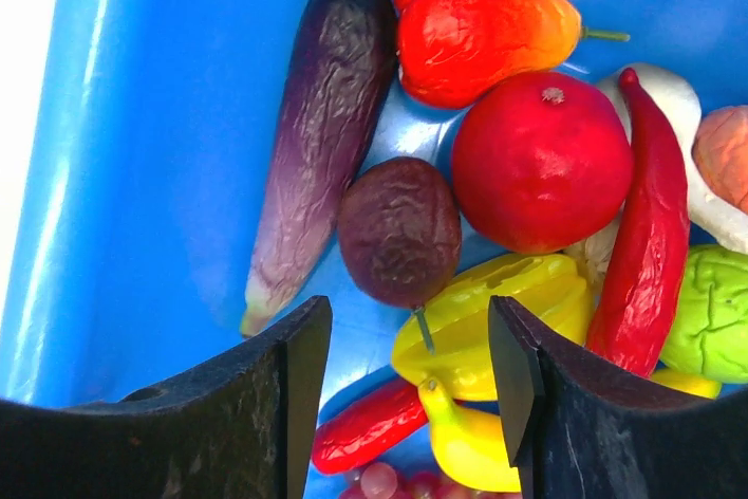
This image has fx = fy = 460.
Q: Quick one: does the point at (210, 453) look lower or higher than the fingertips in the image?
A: lower
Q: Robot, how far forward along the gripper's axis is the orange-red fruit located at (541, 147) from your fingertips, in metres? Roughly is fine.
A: approximately 0.05 metres
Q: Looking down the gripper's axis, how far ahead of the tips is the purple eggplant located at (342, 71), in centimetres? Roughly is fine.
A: approximately 9 centimetres
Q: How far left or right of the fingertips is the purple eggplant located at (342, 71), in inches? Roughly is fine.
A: left 1 inch
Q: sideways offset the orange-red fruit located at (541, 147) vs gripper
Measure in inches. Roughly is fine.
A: right 2 inches
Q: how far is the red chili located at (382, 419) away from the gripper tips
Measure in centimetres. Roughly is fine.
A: approximately 10 centimetres
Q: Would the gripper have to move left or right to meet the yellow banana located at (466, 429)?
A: right
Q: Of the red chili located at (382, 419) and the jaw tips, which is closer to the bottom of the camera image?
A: the red chili located at (382, 419)
